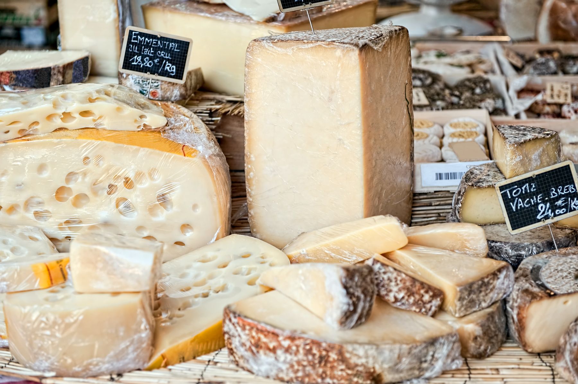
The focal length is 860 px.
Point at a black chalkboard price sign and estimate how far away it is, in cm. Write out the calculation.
Location: (155, 55)
Opposite edges: (122, 48), (188, 62)
Span in pixels = √((188 - 122)² + (62 - 48)²) = 67 px
Physical span ≈ 10.0 cm
Distance from the camera = focal length × physical span / span in pixels = 860 × 10.0 / 67 = 128.4 cm
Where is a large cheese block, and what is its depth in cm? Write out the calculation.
Location: (328, 129)
Opposite edges: (283, 245), (352, 29)
Span in pixels = √((352 - 283)² + (245 - 29)²) = 227 px
Physical span ≈ 30.8 cm
Distance from the camera = focal length × physical span / span in pixels = 860 × 30.8 / 227 = 116.7 cm
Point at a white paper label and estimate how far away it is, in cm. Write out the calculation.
Location: (445, 173)
Opposite edges: (421, 178), (490, 161)
Span in pixels = √((490 - 421)² + (178 - 161)²) = 71 px
Physical span ≈ 11.0 cm
Distance from the camera = focal length × physical span / span in pixels = 860 × 11.0 / 71 = 133.2 cm
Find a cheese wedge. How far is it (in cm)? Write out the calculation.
Location: (79, 331)
Opposite edges: (6, 325), (152, 335)
Span in pixels = √((152 - 6)² + (335 - 325)²) = 146 px
Physical span ≈ 16.3 cm
Distance from the camera = focal length × physical span / span in pixels = 860 × 16.3 / 146 = 96.0 cm
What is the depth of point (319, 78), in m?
1.127
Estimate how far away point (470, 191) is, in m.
1.183
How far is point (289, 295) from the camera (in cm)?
100.2
